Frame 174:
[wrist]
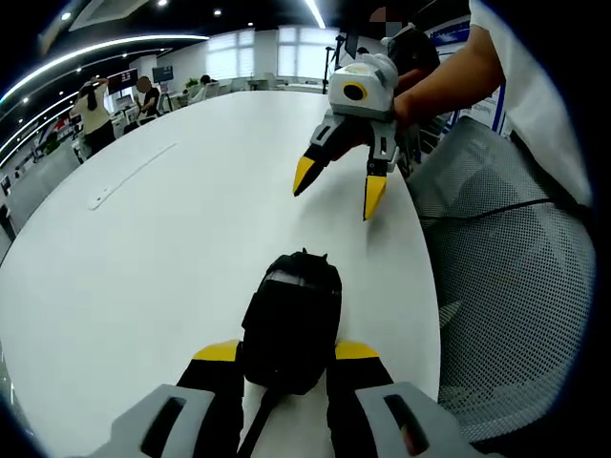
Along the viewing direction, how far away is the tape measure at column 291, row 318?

about 8.6 cm

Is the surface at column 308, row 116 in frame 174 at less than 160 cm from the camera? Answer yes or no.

yes

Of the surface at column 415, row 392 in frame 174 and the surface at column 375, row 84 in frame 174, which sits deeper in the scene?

the surface at column 375, row 84 in frame 174

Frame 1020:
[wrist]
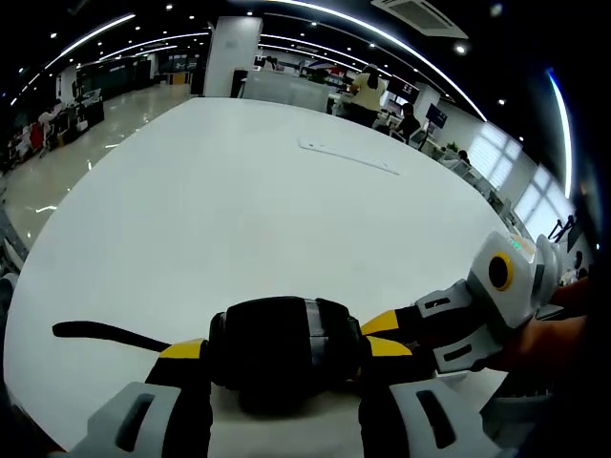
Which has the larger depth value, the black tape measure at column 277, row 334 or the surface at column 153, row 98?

the surface at column 153, row 98

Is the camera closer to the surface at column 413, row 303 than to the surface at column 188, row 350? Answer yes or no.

no

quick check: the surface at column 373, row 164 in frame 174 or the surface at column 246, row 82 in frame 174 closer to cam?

the surface at column 373, row 164 in frame 174

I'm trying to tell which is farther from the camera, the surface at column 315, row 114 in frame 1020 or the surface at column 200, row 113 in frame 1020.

the surface at column 315, row 114 in frame 1020

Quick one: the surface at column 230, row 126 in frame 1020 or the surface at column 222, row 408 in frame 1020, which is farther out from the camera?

the surface at column 230, row 126 in frame 1020

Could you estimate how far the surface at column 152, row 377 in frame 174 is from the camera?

about 11.1 cm

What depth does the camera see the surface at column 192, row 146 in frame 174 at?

about 42.3 cm

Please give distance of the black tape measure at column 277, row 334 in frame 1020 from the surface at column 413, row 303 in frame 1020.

about 20.6 cm

